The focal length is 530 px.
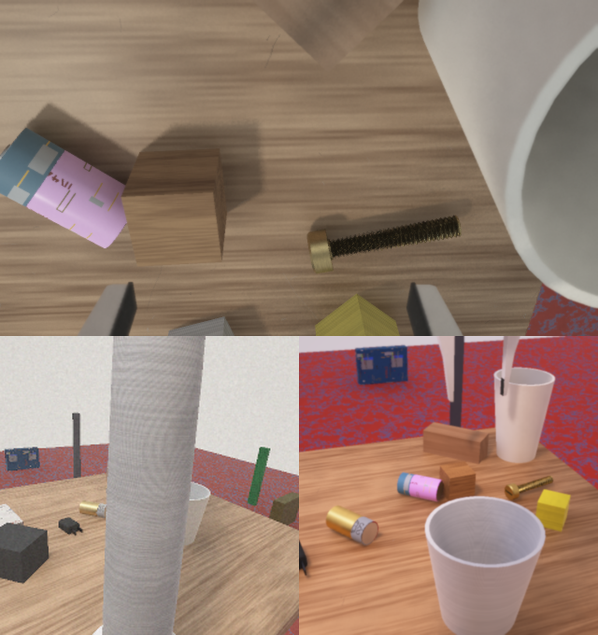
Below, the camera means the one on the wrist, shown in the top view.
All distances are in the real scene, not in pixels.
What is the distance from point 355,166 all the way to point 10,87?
139 mm

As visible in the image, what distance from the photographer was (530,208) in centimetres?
13.2

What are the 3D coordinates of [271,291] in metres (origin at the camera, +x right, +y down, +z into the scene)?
(-0.014, 0.061, 0.262)

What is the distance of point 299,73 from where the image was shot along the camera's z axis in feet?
0.671

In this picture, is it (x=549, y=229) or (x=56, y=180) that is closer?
(x=549, y=229)

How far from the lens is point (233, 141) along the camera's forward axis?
218 millimetres

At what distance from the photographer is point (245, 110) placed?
21.1 cm

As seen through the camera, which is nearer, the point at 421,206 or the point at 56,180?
the point at 56,180

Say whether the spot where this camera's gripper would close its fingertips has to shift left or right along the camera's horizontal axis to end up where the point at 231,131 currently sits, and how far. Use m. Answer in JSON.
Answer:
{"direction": "left", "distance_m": 0.022}

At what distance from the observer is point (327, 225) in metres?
0.243

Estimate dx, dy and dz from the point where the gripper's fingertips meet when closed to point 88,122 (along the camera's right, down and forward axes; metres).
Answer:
(-0.077, -0.047, 0.090)

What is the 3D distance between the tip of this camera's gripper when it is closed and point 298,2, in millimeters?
87

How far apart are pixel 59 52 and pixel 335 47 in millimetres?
104

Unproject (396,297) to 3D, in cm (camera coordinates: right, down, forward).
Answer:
(4.9, 6.6, 26.9)

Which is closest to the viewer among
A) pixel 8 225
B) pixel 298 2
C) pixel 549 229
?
pixel 549 229

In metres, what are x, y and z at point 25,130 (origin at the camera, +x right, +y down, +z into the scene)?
(-0.102, -0.014, 0.198)

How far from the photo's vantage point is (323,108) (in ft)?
0.697

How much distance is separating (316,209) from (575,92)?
0.372 feet

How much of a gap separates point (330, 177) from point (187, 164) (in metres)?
0.062

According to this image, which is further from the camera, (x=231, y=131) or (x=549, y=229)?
(x=231, y=131)

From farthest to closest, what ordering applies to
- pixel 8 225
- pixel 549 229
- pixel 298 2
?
pixel 8 225 > pixel 298 2 > pixel 549 229

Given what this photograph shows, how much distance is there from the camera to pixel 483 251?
0.256m

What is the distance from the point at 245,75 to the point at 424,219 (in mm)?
106

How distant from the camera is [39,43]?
0.193m

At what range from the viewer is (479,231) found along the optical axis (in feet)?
0.818
